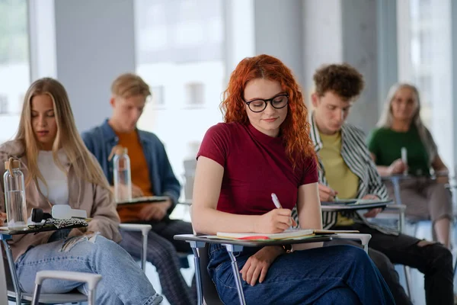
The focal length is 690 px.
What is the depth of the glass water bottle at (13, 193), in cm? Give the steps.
Edges: (11, 157), (17, 228)
Physical size ≈ 27.1 cm
Apparent size = √((17 − 11)² + (228 − 157)²) = 71 px
Depth = focal length × physical size ÷ apparent size = 690 × 27.1 ÷ 71 = 263.4 cm
